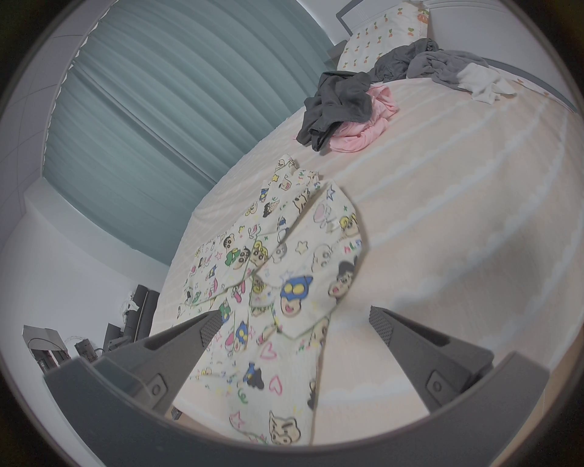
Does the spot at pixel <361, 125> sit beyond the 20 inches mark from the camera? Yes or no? no
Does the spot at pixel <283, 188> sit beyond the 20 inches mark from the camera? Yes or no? no
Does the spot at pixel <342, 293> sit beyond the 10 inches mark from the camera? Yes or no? no
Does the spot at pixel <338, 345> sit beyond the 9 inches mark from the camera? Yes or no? no
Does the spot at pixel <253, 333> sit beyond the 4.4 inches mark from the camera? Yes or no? yes
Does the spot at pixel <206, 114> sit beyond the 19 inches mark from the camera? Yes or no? yes
